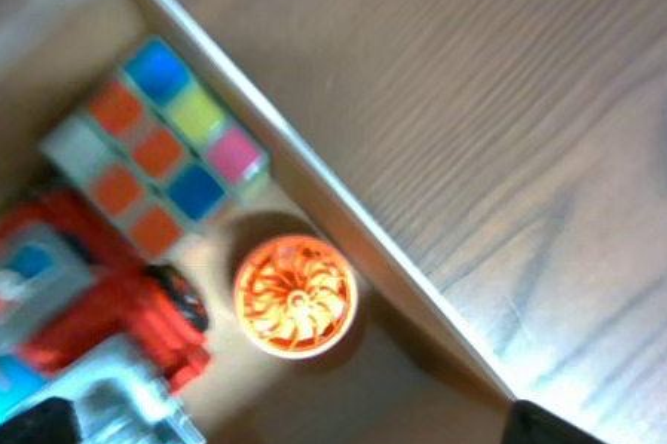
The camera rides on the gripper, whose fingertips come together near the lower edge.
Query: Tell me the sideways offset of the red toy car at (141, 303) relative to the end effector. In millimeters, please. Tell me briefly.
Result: 49 mm to the left or so.
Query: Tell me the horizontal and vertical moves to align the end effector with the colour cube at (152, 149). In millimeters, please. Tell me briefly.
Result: 45 mm to the left and 31 mm up, roughly.
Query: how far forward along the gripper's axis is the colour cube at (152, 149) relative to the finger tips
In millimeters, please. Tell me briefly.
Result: 96 mm more.
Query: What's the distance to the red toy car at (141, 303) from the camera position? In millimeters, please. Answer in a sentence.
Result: That's 168 mm.
